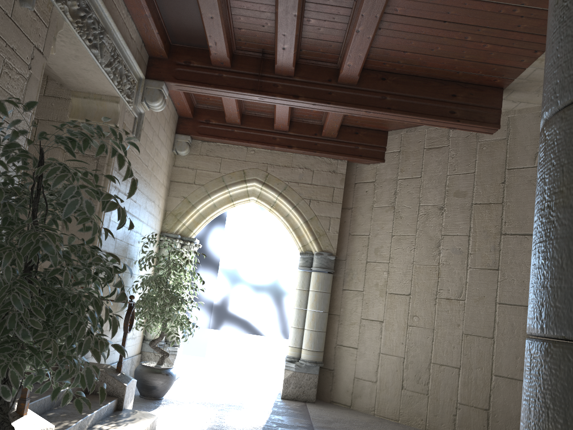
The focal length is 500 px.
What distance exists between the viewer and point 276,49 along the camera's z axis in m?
4.28

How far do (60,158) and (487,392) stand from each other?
4345 millimetres

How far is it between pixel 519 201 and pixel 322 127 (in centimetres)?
240

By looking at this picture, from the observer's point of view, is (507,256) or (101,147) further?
(507,256)

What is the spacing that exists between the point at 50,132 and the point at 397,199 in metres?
3.72

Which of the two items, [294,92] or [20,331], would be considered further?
[294,92]

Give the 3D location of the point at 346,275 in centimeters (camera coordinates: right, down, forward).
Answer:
(74, 74, 615)

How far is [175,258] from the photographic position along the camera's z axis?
5036 millimetres

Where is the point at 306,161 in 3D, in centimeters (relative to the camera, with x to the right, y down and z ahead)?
(25, -66, 626)

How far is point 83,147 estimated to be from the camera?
1.69 metres

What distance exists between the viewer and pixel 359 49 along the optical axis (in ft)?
13.4

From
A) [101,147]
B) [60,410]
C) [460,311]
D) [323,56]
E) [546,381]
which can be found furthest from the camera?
[460,311]

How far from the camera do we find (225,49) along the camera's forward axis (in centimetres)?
437

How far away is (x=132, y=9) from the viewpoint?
3958mm

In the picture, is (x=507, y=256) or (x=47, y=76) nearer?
(x=47, y=76)

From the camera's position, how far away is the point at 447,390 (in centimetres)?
498

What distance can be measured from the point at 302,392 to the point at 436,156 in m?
3.10

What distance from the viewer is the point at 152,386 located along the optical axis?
474 centimetres

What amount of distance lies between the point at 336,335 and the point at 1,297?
4.99m

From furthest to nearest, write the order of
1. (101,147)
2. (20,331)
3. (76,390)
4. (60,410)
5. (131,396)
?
(131,396)
(76,390)
(60,410)
(101,147)
(20,331)

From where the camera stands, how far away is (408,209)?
5.77 m

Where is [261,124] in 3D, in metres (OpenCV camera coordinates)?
(-0.30, -1.10, 6.18)

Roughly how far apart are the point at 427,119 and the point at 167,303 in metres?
3.04
